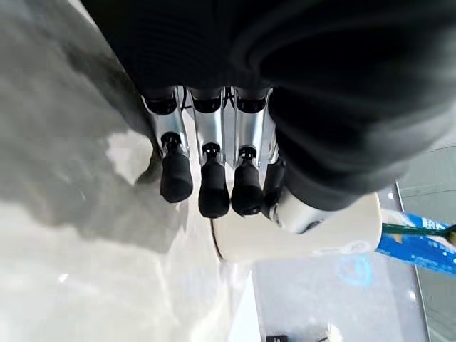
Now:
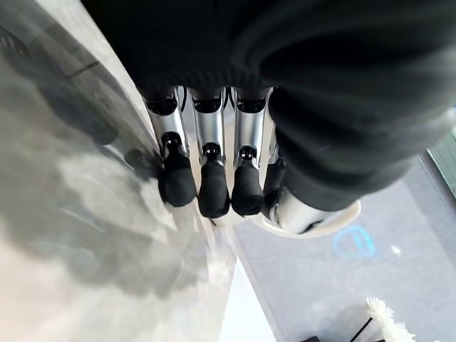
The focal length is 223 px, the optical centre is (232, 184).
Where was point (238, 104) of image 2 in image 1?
on the gripper
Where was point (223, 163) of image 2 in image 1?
on the gripper
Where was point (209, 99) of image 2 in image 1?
on the gripper
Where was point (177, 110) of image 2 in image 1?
on the gripper
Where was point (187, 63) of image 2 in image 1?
on the gripper
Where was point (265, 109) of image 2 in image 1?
on the gripper
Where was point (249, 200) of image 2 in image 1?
on the gripper
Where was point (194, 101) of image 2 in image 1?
on the gripper
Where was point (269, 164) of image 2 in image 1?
on the gripper
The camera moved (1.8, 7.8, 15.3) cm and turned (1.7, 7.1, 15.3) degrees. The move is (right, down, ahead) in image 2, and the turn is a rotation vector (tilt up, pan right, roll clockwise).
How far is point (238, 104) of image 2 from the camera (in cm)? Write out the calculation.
In image 1: it moves with the camera, so can't triangulate
Estimated depth ≈ 12.2 cm
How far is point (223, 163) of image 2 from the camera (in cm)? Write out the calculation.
In image 1: it moves with the camera, so can't triangulate
Estimated depth ≈ 14.5 cm
